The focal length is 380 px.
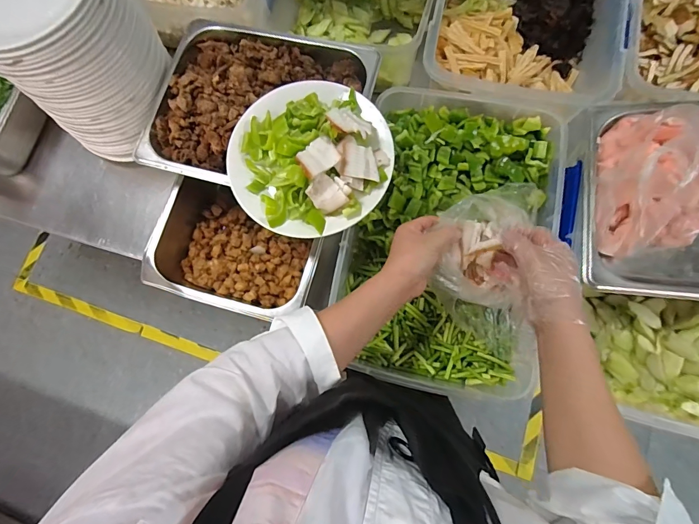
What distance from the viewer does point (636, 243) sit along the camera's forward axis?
0.506 m

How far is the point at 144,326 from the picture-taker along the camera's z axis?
150.1cm

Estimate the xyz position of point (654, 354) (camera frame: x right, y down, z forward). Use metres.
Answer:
(0.407, 0.123, 0.532)

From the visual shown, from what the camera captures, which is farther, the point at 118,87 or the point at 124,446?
the point at 118,87

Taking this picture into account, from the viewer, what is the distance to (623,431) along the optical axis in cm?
34.7

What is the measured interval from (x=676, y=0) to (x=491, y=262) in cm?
57.4

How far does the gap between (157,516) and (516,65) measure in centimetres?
75.2

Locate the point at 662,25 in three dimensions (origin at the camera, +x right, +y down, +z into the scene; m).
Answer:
(0.514, -0.390, 0.645)

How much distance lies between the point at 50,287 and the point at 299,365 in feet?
6.260

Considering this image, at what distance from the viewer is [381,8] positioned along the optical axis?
726 millimetres

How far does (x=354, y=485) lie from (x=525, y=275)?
0.281m

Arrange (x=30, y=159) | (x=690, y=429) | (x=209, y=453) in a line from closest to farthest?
(x=209, y=453)
(x=690, y=429)
(x=30, y=159)

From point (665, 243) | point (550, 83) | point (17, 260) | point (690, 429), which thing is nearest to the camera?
point (690, 429)

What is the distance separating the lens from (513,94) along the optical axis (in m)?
0.590

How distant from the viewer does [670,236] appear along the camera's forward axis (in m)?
0.528

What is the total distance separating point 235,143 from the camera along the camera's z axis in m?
0.510

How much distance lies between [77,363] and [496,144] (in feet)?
5.569

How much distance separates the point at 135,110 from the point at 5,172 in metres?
0.333

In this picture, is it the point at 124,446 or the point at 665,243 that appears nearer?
the point at 124,446

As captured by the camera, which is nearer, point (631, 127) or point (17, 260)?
point (631, 127)

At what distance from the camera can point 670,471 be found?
4.016 feet

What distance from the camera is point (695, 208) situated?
0.511m

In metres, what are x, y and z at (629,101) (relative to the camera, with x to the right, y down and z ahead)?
(0.387, -0.223, 0.543)
